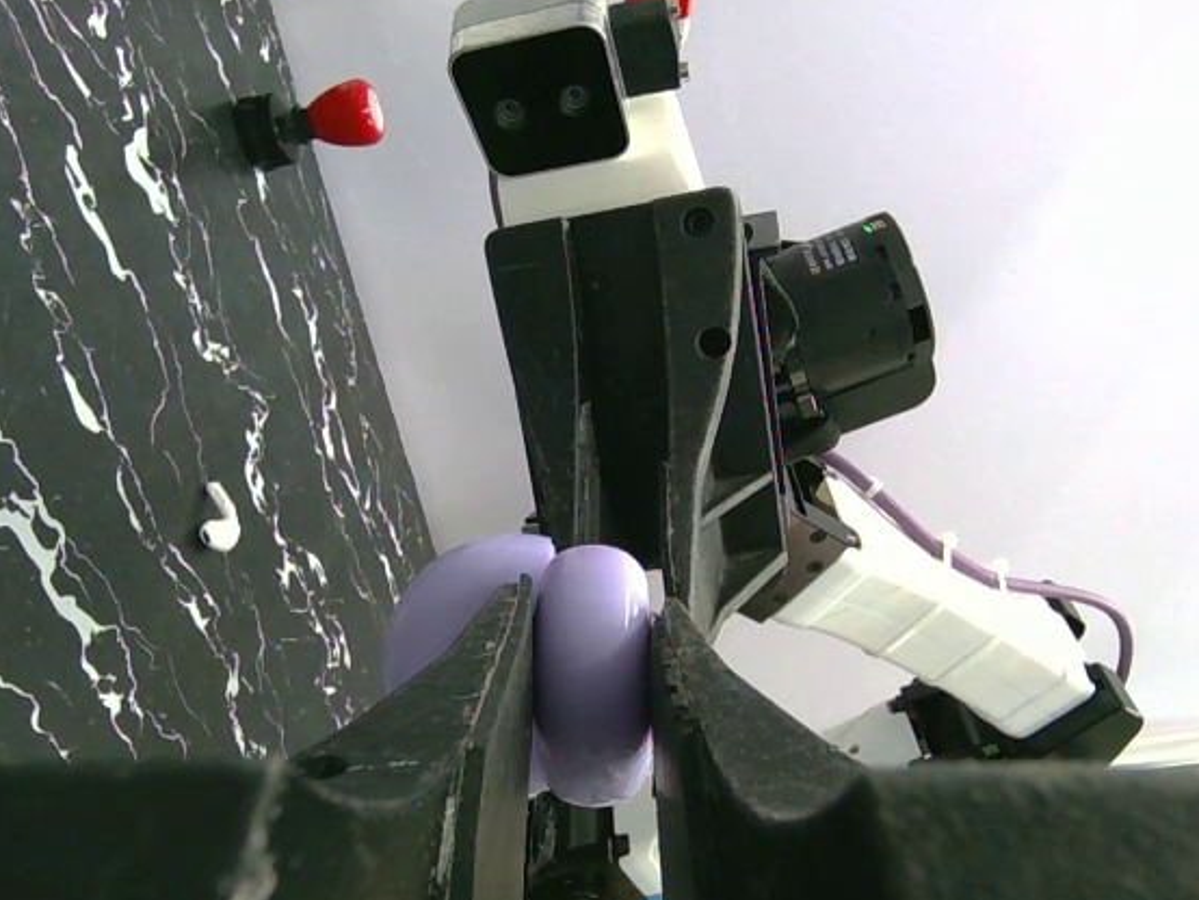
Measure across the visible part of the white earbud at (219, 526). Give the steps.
Real span ≈ 3.0 cm
Edge pixels: (219, 485), (219, 550)
Apparent span = 550 − 485 = 65 px
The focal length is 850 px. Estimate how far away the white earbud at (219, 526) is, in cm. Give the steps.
Depth = focal length × real span / apparent span = 850 × 3.0 / 65 = 39.2 cm
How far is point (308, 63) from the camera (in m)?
0.594
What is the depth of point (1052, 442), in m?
0.721
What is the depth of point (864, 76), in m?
0.604
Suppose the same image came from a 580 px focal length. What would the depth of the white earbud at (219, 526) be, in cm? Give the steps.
Depth = focal length × real span / apparent span = 580 × 3.0 / 65 = 26.8 cm
